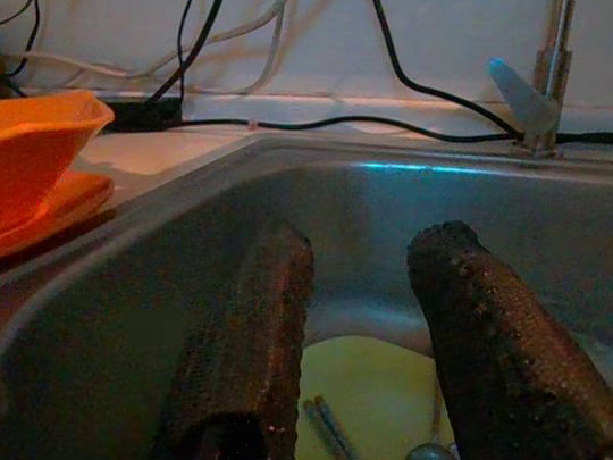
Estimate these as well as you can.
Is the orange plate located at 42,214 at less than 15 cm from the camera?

no

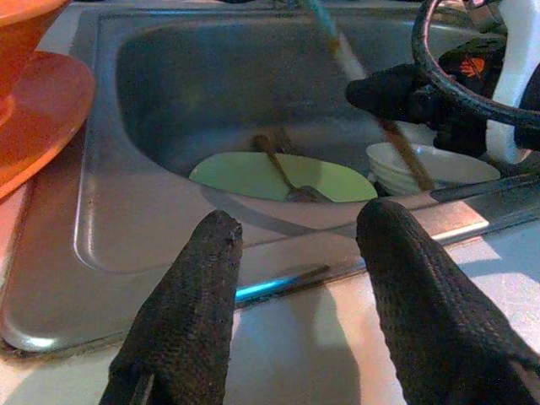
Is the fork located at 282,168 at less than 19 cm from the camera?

no

